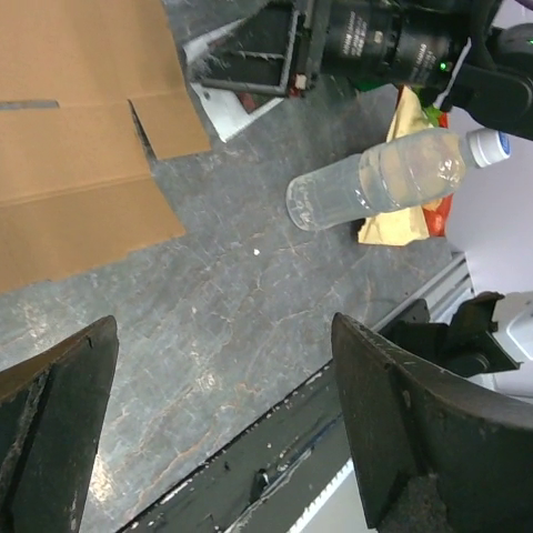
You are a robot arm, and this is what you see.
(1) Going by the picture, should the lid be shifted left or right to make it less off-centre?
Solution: left
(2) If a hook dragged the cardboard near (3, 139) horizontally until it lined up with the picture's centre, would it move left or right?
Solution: right
